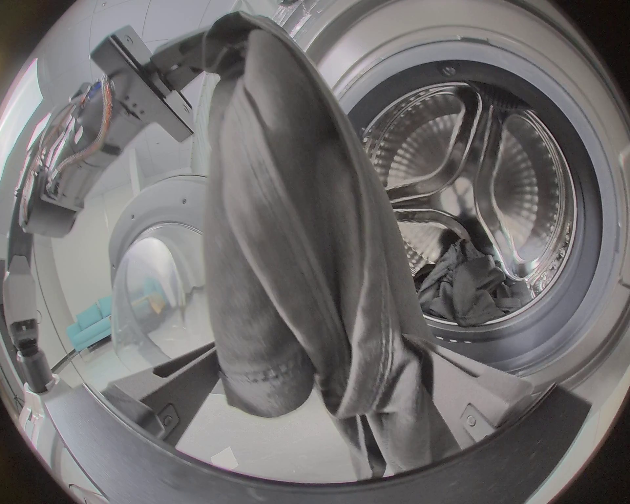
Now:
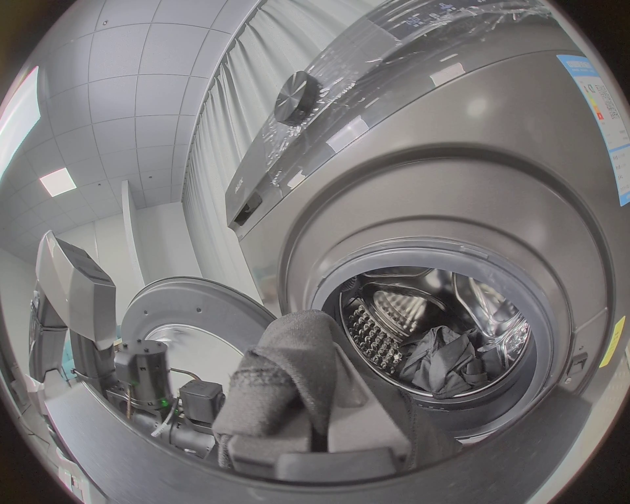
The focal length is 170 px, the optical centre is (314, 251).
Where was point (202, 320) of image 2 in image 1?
[187, 213]
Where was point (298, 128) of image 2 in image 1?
[295, 3]
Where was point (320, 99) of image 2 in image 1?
out of view
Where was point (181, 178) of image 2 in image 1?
[189, 140]
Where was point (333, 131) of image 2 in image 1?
out of view
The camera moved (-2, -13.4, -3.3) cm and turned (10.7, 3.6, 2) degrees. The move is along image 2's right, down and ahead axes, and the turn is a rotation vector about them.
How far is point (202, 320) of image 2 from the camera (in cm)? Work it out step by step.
In image 1: (187, 213)
Lens distortion: too large to triangulate
Depth by eye: about 25.5 cm
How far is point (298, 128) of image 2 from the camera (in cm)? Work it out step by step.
In image 1: (295, 3)
Lens distortion: too large to triangulate
Depth by eye: about 15.1 cm
